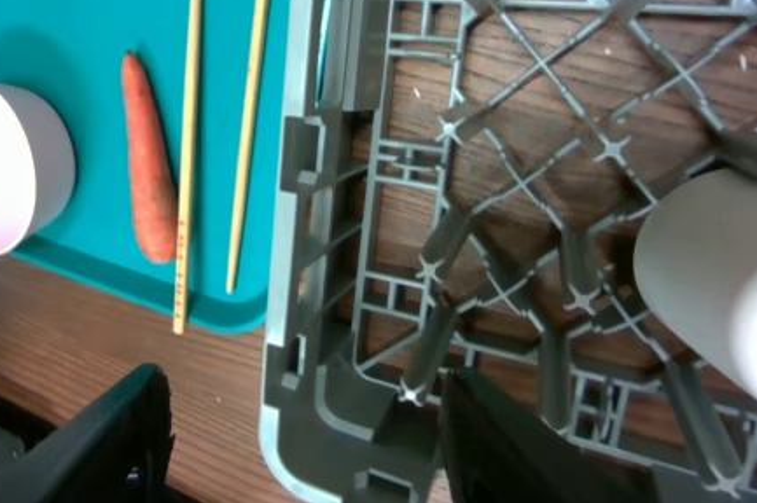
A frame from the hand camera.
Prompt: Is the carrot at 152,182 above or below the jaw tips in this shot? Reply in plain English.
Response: In the shot, the carrot at 152,182 is above the jaw tips.

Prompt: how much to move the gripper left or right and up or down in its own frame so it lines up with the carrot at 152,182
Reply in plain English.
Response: The in-plane displacement from the gripper axis to the carrot at 152,182 amounts to 0.093 m left and 0.068 m down.

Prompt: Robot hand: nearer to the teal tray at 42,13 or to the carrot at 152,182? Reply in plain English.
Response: Of the carrot at 152,182 and the teal tray at 42,13, the fingertips are closer to the carrot.

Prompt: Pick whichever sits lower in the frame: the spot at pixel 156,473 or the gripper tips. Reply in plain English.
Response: The spot at pixel 156,473 is lower in the frame.

